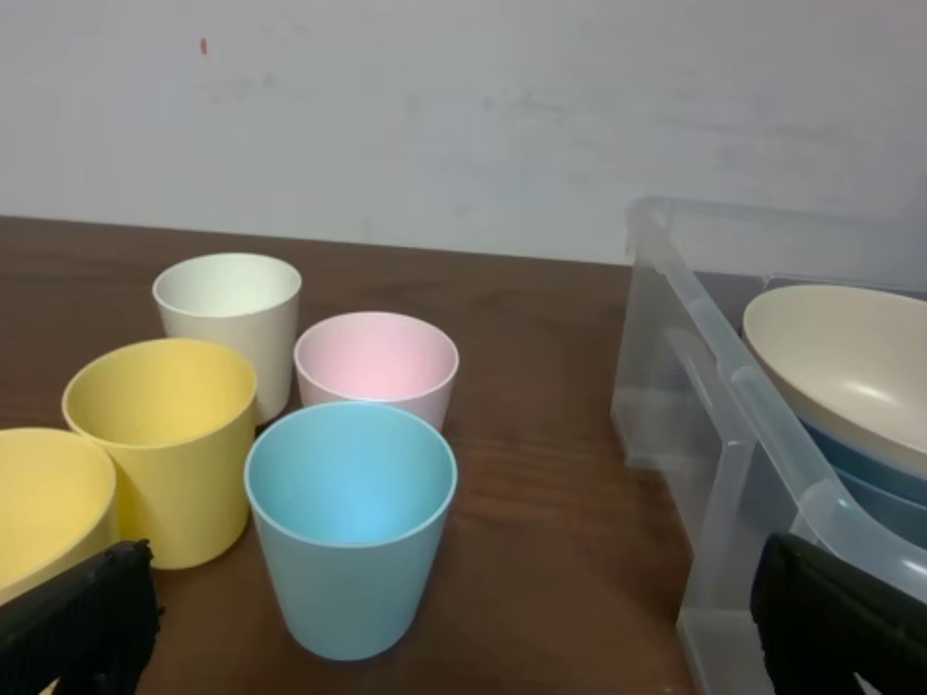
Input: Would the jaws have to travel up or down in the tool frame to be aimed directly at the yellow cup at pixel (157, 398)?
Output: down
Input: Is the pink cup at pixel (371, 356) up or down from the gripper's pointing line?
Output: down
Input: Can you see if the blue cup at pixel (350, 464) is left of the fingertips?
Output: yes
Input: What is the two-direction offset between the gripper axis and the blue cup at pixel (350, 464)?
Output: left 4.0 cm, down 9.2 cm
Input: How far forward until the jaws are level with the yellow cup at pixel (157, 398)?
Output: 18.4 cm
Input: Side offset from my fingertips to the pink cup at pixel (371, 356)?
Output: left 3.8 cm
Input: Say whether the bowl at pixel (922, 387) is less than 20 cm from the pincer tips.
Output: no
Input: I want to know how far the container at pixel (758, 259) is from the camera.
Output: 37.7 cm
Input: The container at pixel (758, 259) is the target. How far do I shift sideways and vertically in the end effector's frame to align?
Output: right 19.0 cm, down 4.5 cm
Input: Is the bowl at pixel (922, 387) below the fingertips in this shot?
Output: no
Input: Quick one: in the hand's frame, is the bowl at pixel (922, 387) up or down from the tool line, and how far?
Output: down 11.6 cm
